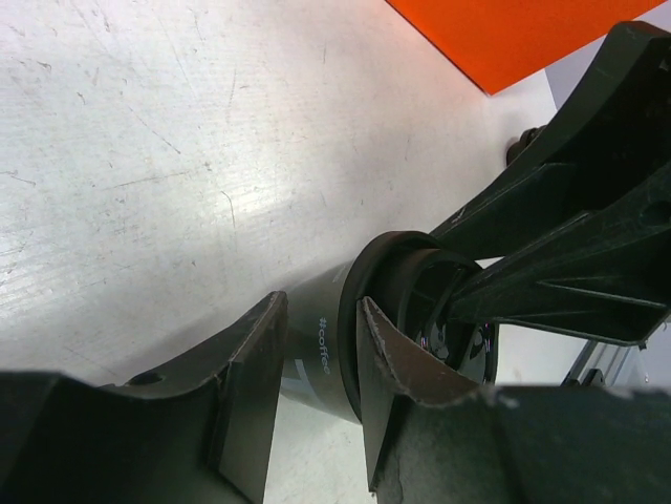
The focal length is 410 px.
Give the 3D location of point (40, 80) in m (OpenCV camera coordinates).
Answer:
(-0.127, -0.077, 0.177)

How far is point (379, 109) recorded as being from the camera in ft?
1.064

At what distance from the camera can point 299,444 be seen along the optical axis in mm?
234

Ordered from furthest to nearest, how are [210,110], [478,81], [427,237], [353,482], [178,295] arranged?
[478,81]
[353,482]
[210,110]
[178,295]
[427,237]

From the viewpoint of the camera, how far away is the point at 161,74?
213 millimetres

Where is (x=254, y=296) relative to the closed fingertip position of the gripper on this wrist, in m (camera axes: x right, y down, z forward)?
(-0.039, 0.005, 0.080)

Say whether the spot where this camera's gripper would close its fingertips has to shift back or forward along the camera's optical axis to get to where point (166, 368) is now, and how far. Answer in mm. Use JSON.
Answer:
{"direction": "back", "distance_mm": 68}

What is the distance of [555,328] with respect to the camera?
0.551 feet

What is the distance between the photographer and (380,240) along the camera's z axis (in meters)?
0.166

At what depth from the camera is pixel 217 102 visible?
232 millimetres

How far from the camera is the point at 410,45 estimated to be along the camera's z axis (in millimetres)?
367

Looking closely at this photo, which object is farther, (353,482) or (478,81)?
(478,81)

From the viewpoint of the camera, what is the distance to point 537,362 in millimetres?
437

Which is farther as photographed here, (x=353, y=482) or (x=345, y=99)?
(x=345, y=99)

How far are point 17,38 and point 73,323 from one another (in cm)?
12.4

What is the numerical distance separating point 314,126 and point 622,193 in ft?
0.596

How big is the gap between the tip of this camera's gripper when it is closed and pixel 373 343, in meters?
0.052

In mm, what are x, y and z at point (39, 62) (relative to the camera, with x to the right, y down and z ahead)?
(-128, -85, 178)

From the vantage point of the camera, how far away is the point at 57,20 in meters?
0.185

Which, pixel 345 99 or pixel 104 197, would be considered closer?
pixel 104 197

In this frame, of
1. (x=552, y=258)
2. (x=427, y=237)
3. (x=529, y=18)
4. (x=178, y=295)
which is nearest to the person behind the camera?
(x=552, y=258)

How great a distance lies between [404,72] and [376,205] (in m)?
0.133

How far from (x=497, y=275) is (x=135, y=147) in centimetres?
17.5

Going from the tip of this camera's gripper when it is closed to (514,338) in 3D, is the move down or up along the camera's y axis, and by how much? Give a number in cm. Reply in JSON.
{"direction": "down", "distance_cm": 6.5}

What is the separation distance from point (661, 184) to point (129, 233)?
0.209 meters

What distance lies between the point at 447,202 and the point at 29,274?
0.307 m

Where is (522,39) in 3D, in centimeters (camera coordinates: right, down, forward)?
(17.5, -20.1, 37.7)
